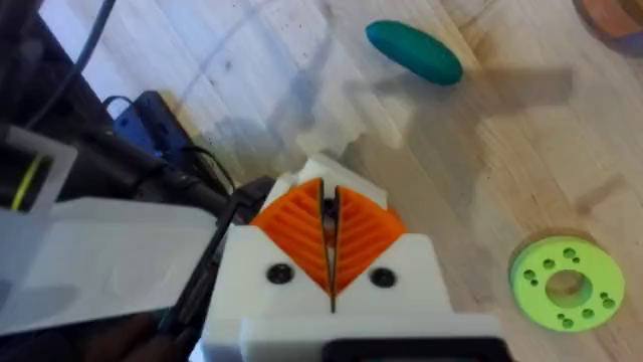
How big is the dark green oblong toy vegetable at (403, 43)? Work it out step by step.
True size ≈ 8.9 cm
Edges: (371, 24), (461, 77)
Apparent size = √((461 - 371)² + (77 - 24)²) = 104 px
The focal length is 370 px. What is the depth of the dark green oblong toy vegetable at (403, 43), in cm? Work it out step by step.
Distance = focal length × true size / apparent size = 370 × 8.9 / 104 = 31.7 cm
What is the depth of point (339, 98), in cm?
36.5
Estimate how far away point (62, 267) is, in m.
0.150
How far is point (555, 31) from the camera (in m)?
0.309
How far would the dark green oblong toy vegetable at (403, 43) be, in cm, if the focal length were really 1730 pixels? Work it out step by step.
Distance = focal length × true size / apparent size = 1730 × 8.9 / 104 = 148.0 cm
